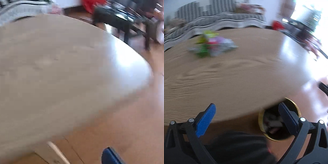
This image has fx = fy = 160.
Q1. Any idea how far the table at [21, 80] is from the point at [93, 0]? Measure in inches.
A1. About 88.1 in.

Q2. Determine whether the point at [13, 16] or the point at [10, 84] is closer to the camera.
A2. The point at [10, 84].

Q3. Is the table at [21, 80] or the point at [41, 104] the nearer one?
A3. The point at [41, 104].

